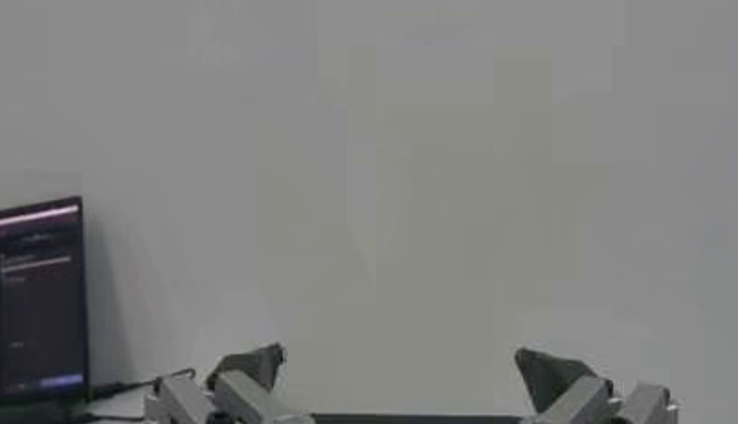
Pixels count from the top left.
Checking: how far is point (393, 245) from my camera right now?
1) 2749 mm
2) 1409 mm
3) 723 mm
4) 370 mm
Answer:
3
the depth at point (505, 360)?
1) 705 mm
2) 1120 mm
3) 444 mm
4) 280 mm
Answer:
1
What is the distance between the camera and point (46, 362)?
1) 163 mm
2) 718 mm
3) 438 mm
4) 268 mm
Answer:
2
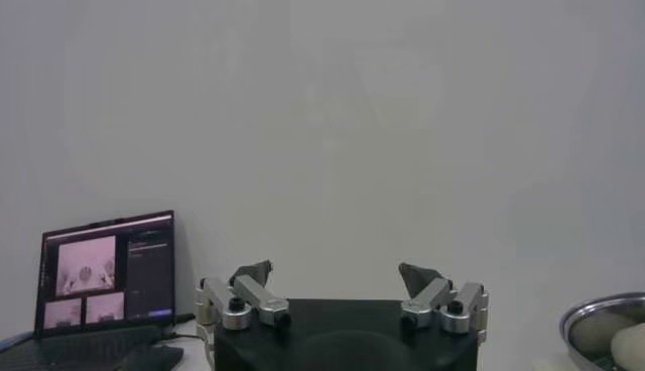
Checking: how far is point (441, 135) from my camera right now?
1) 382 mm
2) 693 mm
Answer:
2
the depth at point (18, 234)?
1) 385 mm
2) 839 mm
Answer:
2
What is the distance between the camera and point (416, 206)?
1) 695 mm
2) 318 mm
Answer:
1
